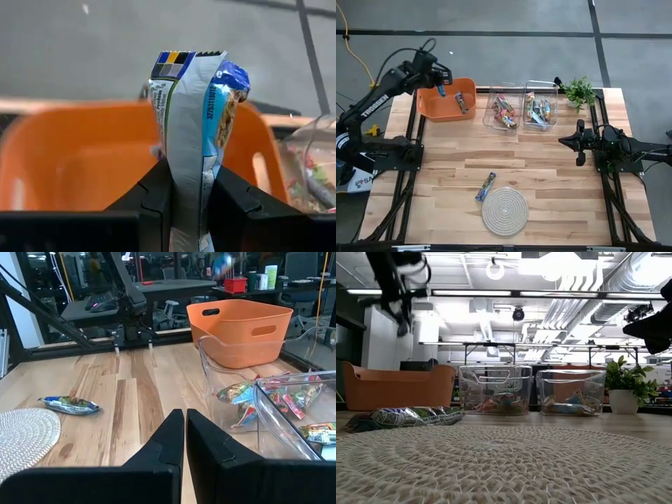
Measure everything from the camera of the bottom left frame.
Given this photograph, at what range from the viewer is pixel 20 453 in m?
0.32

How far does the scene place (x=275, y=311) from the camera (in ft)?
1.91

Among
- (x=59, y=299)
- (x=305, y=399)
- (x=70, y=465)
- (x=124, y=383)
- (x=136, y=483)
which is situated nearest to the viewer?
(x=136, y=483)

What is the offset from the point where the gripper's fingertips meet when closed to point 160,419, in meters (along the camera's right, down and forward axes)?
(-0.020, 0.051, 0.274)

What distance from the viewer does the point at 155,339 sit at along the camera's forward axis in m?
0.77

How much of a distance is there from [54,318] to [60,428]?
0.46 m

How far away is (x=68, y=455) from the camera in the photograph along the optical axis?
31.9cm

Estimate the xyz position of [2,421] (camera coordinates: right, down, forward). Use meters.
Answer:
(-0.301, 0.079, 0.400)

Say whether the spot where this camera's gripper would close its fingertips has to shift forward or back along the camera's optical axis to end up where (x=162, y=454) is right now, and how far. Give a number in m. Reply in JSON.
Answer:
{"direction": "back", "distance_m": 0.046}

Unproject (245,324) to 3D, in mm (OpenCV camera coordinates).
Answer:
(162, -111, 480)

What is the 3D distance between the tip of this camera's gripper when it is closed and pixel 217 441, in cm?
3.9

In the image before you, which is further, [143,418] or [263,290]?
[263,290]

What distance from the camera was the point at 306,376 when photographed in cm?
40.4

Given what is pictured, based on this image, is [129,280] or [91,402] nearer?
[91,402]

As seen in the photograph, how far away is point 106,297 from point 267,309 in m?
0.98

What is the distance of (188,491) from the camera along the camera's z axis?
0.853 feet

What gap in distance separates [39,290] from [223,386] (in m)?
3.71

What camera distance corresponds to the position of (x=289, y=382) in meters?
0.38

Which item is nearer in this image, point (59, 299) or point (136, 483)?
point (136, 483)

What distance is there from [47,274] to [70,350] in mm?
3203

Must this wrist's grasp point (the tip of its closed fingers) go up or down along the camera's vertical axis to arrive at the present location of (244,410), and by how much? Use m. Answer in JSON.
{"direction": "down", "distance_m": 0.031}

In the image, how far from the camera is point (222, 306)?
2.423 ft

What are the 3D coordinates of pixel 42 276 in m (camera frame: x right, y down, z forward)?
(-1.829, -1.482, 3.231)

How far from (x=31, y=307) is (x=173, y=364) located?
46.1cm

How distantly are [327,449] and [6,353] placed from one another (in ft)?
2.54

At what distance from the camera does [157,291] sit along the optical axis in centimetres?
115.3

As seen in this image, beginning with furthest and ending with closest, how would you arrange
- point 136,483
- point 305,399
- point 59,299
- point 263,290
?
point 59,299 > point 263,290 > point 305,399 > point 136,483
